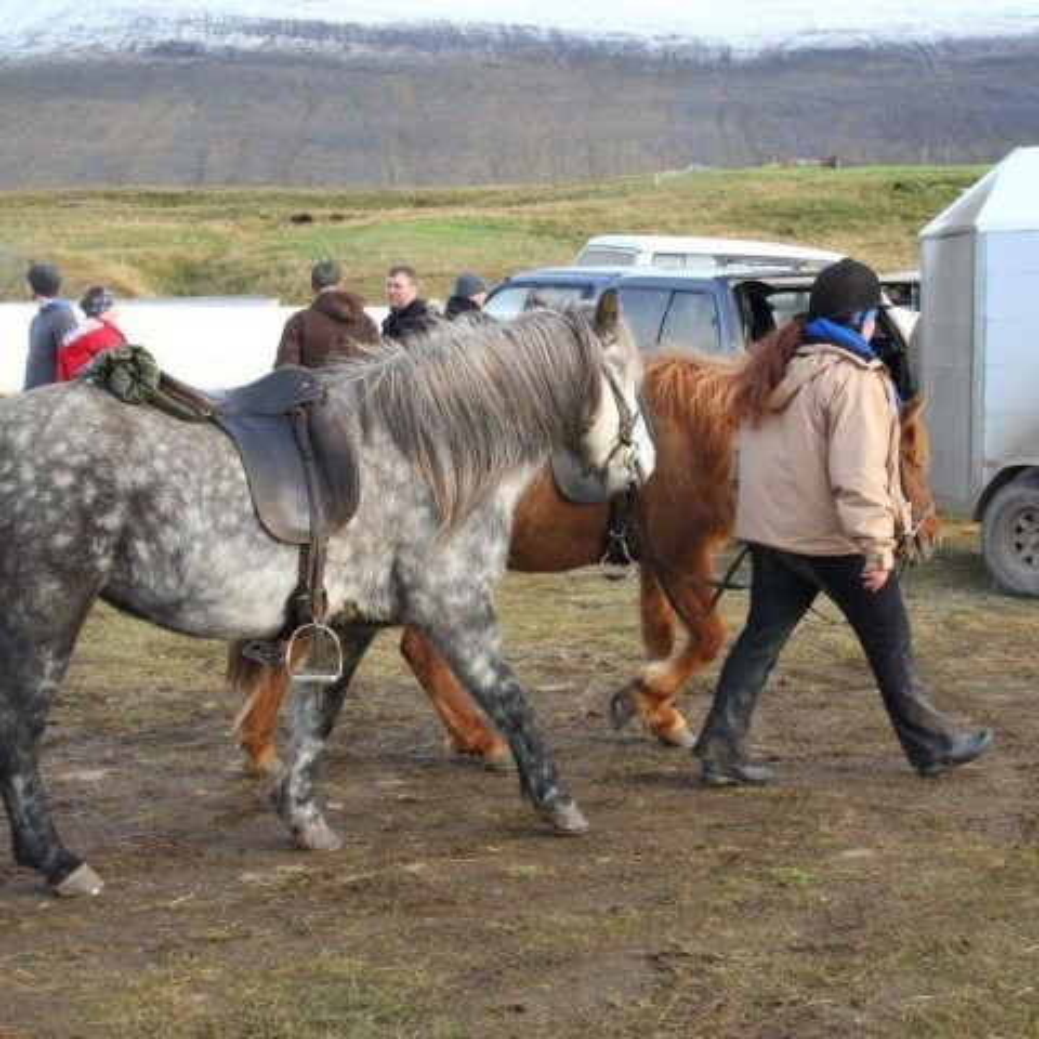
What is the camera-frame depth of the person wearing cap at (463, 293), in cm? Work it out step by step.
Edge pixels: (465, 272), (465, 314)
Actual size across the line of sight ≈ 23.0 cm
Apparent size = 314 − 272 = 42 px
Focal length ≈ 1930 px
Depth = focal length × actual size / apparent size = 1930 × 23.0 / 42 = 1056.9 cm
